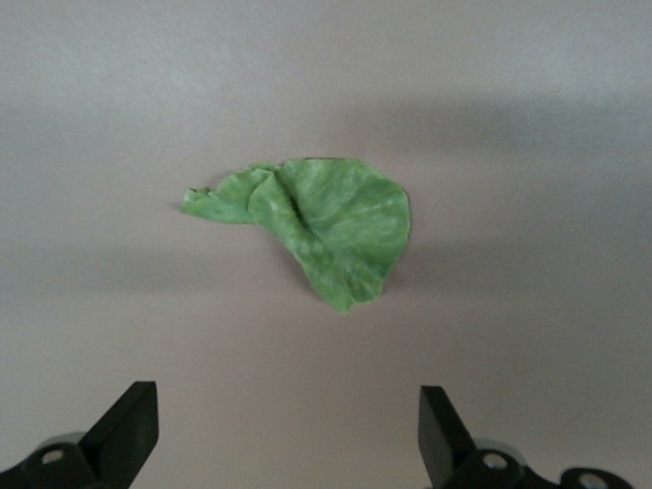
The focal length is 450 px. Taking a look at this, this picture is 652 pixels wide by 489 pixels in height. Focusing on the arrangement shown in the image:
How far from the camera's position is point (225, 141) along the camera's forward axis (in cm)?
28.3

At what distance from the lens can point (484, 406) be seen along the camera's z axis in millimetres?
342

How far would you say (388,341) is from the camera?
12.82 inches

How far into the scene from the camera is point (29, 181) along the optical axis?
0.290m

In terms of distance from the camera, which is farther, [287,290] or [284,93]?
[287,290]

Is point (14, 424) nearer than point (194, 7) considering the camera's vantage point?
No

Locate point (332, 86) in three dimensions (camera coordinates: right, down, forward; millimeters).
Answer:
(4, -97, 273)

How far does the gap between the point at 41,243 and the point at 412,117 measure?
26.5 cm

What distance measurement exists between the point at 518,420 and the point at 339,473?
0.483ft

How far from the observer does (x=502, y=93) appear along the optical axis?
0.273 meters

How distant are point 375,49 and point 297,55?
0.047 m

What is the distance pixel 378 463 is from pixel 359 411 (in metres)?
0.052

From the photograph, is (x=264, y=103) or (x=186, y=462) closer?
(x=264, y=103)

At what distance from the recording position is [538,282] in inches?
12.25

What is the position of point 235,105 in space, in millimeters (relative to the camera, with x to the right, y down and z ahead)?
(-56, -87, 276)

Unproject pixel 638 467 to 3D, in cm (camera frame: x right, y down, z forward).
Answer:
(24.8, 17.7, 35.8)

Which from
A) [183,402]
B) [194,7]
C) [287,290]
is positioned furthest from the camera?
[183,402]

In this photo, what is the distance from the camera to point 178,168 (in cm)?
28.8

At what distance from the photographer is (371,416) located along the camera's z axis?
34.5 centimetres

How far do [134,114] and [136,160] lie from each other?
0.029m

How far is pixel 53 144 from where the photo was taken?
11.15 inches

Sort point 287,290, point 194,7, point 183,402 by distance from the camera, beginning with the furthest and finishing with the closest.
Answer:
point 183,402 > point 287,290 > point 194,7

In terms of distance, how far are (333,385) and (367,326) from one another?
0.055 metres
